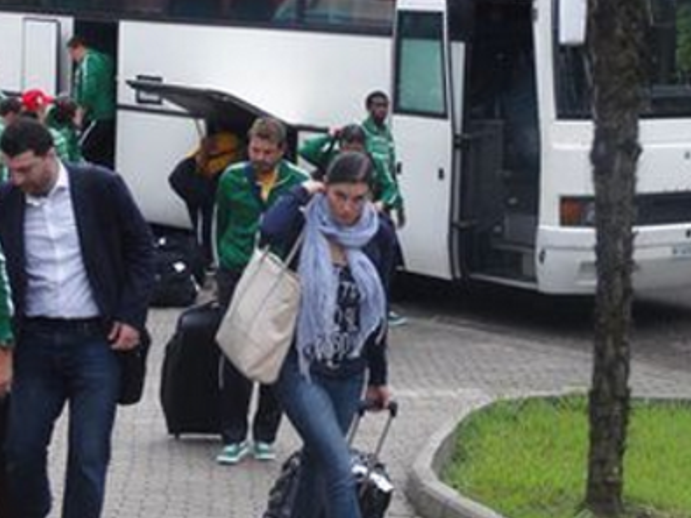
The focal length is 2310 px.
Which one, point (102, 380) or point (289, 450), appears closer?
point (102, 380)

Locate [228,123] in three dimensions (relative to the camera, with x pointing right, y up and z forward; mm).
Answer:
(-963, 1115, 19005)

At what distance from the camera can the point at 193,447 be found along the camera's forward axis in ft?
43.1

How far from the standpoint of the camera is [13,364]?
9182mm

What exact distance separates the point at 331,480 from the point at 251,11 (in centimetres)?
1276

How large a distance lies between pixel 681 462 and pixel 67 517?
453 centimetres

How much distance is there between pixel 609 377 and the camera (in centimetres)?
1101

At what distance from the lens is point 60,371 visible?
9239mm

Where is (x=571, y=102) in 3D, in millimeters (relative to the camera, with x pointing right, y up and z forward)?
(1785, 1241, 18476)

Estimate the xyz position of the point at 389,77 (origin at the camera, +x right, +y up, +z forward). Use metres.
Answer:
(0.37, 1.55, 19.80)

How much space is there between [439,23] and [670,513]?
28.2ft

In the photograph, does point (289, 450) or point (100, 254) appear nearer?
point (100, 254)

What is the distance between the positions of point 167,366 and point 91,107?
393 inches

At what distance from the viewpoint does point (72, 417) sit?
365 inches

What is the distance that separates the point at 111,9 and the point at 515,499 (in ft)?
42.0

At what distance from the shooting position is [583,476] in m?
12.2

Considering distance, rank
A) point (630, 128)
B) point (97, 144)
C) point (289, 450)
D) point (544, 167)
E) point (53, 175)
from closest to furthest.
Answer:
point (53, 175) → point (630, 128) → point (289, 450) → point (544, 167) → point (97, 144)

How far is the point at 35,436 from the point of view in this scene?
9.30 m

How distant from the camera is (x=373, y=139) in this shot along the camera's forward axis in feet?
57.2

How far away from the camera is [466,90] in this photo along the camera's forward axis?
19.0 meters

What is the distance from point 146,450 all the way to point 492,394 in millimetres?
3267

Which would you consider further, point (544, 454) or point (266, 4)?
point (266, 4)

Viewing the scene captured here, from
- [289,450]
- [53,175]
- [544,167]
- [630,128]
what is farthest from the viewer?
[544,167]
